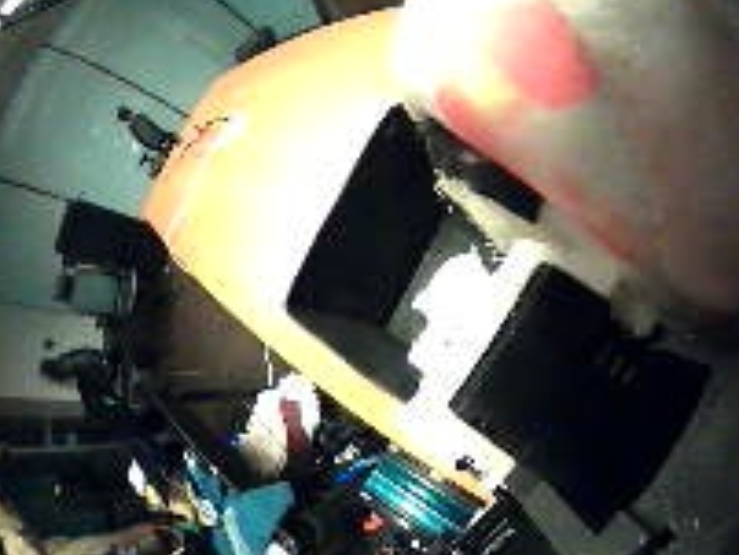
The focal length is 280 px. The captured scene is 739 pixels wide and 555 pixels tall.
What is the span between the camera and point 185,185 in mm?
1313

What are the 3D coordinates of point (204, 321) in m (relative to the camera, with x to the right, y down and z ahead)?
(-1.491, 0.353, 2.241)

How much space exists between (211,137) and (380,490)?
5.666ft

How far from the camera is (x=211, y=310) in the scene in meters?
2.220

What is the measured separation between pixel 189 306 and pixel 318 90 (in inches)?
93.70

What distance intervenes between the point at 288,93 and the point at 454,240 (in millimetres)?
995

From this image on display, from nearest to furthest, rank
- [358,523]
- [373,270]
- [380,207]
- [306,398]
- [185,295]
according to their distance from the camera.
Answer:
[380,207] → [373,270] → [358,523] → [306,398] → [185,295]

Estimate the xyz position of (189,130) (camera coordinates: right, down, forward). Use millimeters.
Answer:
(-1239, -1083, 1638)

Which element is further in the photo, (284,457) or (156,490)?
(284,457)

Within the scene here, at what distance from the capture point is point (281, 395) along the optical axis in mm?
1187

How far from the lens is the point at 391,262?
0.460 meters

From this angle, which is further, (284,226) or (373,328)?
(284,226)

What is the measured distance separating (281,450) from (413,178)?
118.4 cm

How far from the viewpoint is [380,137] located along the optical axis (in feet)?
1.080

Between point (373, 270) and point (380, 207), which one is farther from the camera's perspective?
point (373, 270)

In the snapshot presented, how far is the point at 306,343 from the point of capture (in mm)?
636

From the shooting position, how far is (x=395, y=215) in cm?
41.6

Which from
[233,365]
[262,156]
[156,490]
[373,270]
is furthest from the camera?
[233,365]

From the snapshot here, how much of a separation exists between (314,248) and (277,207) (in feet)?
1.899

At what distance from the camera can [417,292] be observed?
20.85 inches

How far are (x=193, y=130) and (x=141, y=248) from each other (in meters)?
2.041

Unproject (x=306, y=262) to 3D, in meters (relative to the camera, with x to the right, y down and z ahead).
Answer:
(-0.072, -0.018, 0.318)

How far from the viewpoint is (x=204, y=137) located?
1394 millimetres
